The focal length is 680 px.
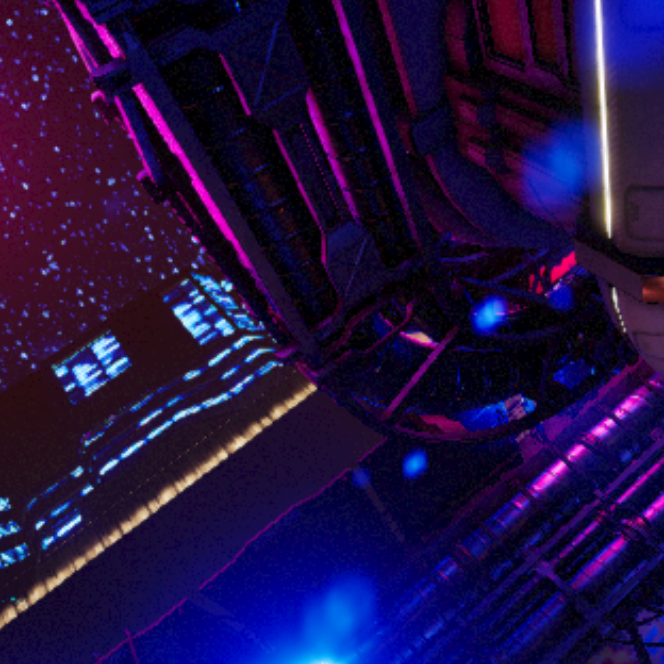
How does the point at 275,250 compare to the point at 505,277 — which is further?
the point at 505,277

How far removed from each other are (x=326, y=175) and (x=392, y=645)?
43.0ft

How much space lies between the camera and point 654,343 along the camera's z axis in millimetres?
6931

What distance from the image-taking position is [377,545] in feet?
57.4

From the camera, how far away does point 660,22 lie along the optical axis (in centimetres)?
453

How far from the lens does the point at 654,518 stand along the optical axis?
53.8 ft

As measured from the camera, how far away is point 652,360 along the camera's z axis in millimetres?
7394

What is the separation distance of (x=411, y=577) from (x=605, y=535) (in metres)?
5.54

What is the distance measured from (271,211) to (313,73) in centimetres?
166

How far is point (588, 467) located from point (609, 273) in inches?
521

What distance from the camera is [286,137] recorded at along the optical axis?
313 inches

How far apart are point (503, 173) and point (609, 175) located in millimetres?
3286

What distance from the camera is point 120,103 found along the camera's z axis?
7285mm

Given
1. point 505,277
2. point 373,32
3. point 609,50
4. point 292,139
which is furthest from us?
point 505,277

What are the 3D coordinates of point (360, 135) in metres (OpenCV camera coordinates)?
(0.43, -2.39, 8.77)

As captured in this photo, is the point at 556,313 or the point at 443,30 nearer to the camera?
the point at 443,30

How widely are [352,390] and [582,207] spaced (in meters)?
5.29

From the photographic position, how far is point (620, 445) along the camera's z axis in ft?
59.6

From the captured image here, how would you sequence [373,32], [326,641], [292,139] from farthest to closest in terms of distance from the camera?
[326,641] → [373,32] → [292,139]

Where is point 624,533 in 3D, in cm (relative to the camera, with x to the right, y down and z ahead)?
(757, 521, 1621)

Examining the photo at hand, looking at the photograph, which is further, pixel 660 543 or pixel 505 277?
pixel 660 543

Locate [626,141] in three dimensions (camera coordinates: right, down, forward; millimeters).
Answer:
(2373, -1514, 5303)

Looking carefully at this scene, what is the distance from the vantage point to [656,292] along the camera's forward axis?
6.06 metres
